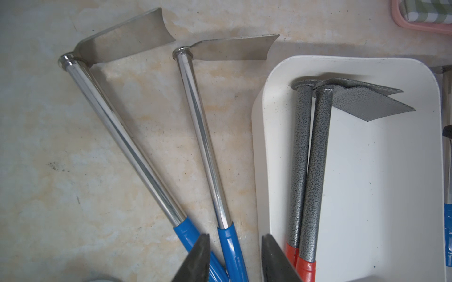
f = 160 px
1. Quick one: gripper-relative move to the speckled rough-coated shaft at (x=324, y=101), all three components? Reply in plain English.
Move 135 mm right, 39 mm up and 166 mm forward.
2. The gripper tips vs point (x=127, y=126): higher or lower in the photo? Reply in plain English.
The gripper tips are lower in the photo.
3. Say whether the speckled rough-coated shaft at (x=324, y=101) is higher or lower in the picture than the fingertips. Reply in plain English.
The speckled rough-coated shaft at (x=324, y=101) is higher in the picture.
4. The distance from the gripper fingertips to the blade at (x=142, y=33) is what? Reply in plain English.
235 mm.
